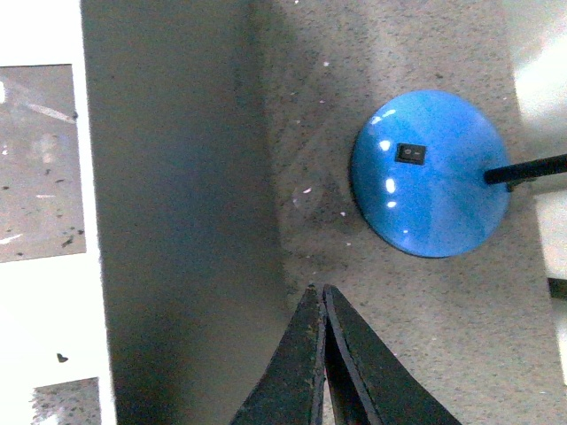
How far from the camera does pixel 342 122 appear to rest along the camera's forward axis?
0.295 m

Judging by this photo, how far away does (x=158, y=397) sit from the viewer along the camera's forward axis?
0.078 m

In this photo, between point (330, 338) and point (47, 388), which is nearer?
point (330, 338)

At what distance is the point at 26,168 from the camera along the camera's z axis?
24.5cm

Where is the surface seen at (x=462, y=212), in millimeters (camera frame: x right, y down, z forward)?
(144, -4, 282)

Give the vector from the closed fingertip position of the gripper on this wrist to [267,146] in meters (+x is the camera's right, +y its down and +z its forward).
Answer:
(-0.021, -0.077, 0.173)

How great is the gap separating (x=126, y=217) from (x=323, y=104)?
245 millimetres

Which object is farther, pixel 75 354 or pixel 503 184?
pixel 503 184

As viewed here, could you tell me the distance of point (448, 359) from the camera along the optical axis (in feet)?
0.960

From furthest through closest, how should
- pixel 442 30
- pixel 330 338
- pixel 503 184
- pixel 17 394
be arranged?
pixel 442 30, pixel 503 184, pixel 17 394, pixel 330 338

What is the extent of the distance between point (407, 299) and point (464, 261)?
0.207ft

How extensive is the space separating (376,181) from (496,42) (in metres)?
0.197

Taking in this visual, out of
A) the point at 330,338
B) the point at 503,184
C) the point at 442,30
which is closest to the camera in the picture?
the point at 330,338

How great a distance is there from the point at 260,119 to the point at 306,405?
23.0cm

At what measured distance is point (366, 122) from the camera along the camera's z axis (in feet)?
0.977

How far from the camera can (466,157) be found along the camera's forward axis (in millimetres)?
281

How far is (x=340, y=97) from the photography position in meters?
0.297

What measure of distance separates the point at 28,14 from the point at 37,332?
22.7cm

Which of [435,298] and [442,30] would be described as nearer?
[435,298]

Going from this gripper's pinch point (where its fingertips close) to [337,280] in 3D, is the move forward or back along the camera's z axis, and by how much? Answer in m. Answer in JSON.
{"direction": "forward", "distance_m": 0.181}

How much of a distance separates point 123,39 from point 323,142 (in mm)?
218

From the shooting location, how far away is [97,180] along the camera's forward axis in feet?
0.226

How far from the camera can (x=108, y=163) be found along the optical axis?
7.3 cm

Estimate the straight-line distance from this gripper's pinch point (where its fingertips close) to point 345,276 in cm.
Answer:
18.8

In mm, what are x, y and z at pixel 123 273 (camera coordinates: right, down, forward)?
(-34, 12, 73)

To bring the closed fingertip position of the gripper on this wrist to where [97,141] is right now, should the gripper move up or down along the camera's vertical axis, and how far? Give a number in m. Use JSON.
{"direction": "up", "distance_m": 0.038}

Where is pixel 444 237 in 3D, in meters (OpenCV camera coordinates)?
(0.130, 0.017, 0.285)
